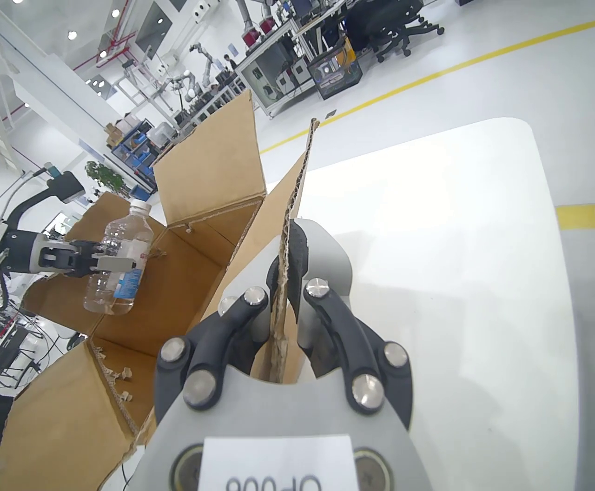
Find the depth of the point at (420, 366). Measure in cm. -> 20.4 centimeters
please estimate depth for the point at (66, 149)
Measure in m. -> 5.528 meters
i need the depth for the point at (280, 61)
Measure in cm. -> 313.9 centimeters
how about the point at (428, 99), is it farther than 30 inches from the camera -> yes
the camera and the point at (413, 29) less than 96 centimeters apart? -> no
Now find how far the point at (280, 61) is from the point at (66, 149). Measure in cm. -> 615.0 centimeters
